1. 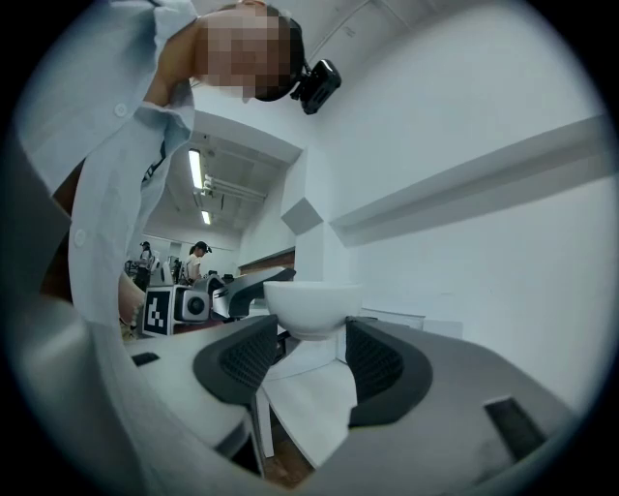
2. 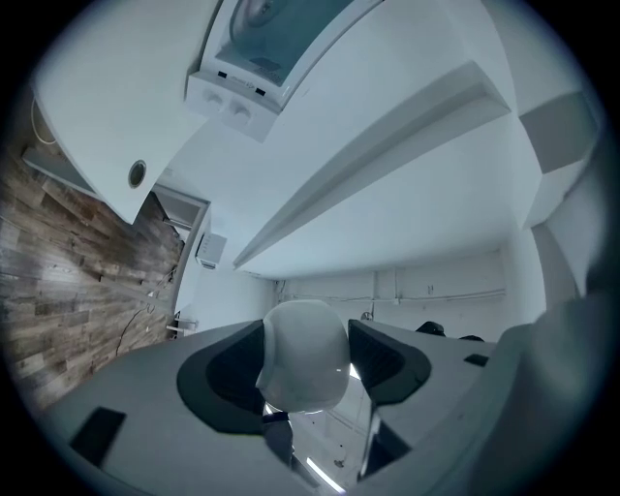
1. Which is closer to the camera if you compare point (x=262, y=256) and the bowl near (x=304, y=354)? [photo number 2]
Between the bowl near (x=304, y=354) and point (x=262, y=256), the nearer to the camera turns out to be the bowl near (x=304, y=354).
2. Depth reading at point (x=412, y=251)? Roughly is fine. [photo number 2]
Looking through the camera, point (x=412, y=251) is about 124 cm away.
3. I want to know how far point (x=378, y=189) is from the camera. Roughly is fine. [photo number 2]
Looking through the camera, point (x=378, y=189) is about 62 cm away.
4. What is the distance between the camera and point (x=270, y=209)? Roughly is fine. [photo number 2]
The camera sees point (x=270, y=209) at a depth of 118 cm.
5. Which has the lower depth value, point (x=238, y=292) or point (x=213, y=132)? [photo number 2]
Measured from the camera, the closer of point (x=238, y=292) and point (x=213, y=132) is point (x=213, y=132).
